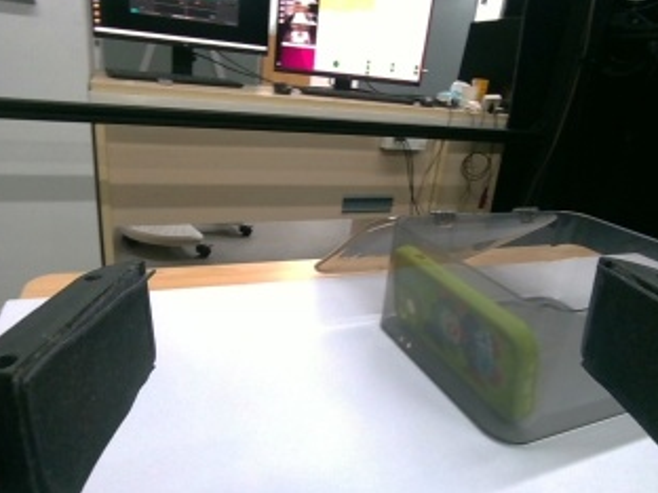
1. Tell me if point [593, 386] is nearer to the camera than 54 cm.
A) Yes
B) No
A)
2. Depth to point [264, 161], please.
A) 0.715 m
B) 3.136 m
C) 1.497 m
C)
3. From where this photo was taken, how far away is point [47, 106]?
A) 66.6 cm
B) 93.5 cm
B)
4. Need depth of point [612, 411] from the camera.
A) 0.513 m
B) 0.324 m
B)
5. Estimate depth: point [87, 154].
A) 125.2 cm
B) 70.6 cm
A)
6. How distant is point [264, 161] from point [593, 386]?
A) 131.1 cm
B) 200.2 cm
A)
